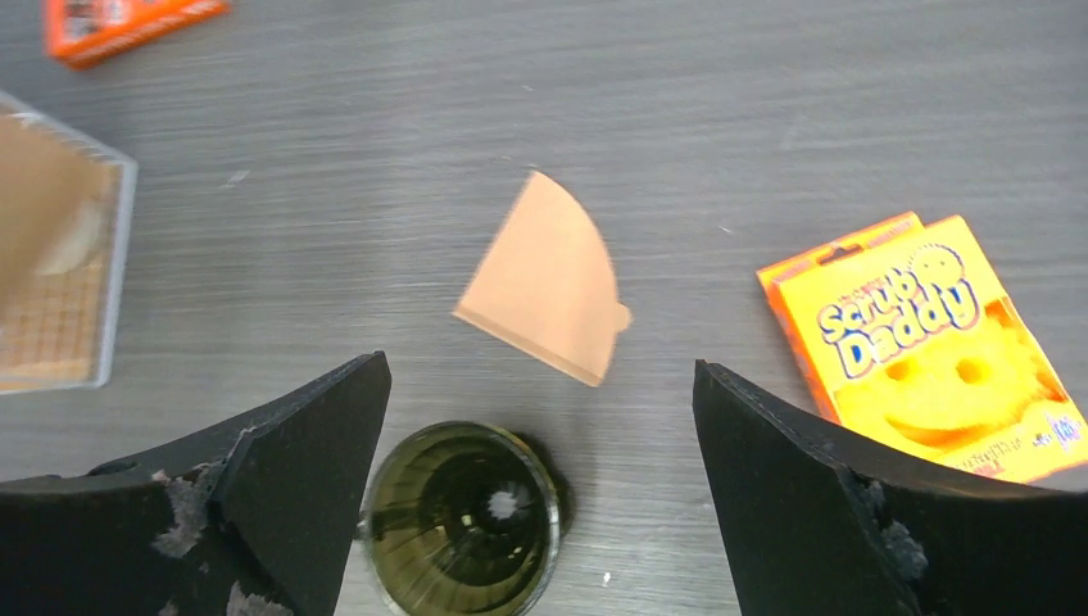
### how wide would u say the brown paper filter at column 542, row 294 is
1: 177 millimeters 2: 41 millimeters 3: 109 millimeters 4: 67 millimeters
3

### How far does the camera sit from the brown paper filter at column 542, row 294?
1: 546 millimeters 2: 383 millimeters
2

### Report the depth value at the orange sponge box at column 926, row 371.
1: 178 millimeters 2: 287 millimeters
2

